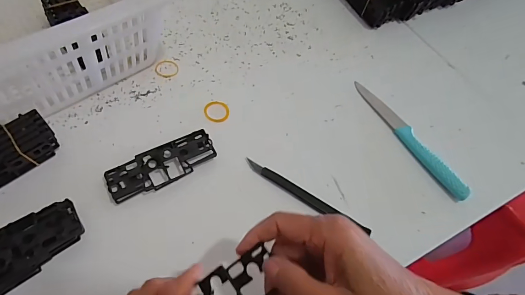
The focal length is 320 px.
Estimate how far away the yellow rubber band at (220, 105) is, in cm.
41.3
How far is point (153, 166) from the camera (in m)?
0.357
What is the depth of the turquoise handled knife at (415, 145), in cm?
40.4
